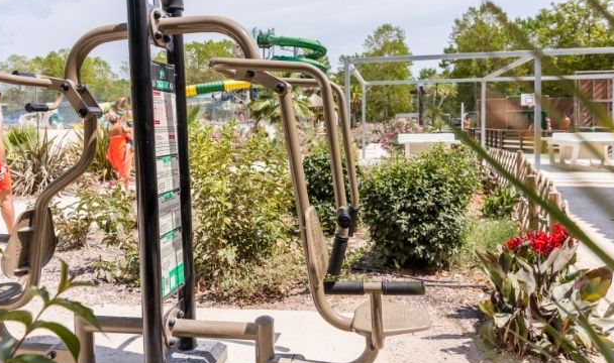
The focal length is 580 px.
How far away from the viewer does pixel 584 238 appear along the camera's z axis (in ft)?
1.85

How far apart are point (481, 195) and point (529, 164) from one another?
1.21 meters

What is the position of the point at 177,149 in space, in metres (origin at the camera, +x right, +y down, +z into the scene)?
(-0.63, -0.16, 2.83)

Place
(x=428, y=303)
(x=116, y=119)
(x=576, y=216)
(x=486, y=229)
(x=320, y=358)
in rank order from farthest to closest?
(x=116, y=119) → (x=576, y=216) → (x=486, y=229) → (x=428, y=303) → (x=320, y=358)

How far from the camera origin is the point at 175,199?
278 centimetres

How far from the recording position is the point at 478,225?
243 inches

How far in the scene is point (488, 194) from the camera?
9133 mm

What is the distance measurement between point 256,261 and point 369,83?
10.8 meters

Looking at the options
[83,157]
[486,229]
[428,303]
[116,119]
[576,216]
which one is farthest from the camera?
[116,119]

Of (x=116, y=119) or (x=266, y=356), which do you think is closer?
(x=266, y=356)

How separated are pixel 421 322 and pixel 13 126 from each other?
11644 millimetres

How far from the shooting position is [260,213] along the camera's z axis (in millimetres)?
4766

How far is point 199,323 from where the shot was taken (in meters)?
2.72

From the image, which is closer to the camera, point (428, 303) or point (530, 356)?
point (530, 356)

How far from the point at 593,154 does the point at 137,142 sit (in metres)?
2.02

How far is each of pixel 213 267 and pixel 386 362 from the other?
1.85 meters

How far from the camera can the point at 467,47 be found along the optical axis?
31.4 inches

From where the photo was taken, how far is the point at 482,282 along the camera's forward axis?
4701mm

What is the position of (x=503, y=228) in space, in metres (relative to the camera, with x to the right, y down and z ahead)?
(2.05, 0.49, 6.08)

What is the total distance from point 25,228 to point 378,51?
31.9m

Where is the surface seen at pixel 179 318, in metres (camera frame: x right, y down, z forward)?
(-0.63, 0.67, 2.84)

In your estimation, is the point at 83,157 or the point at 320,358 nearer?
the point at 83,157

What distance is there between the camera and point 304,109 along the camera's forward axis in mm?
24561
